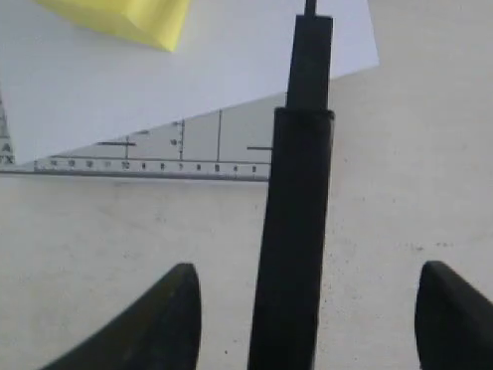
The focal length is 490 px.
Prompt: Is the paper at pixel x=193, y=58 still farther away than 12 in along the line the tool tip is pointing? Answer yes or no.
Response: no

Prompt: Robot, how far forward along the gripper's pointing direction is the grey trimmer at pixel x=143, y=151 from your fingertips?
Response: 155 mm from the fingertips.

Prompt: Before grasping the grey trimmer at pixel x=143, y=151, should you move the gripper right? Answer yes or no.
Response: no

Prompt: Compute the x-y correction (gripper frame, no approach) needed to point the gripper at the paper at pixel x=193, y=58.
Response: It's 62 mm to the left and 33 mm up.

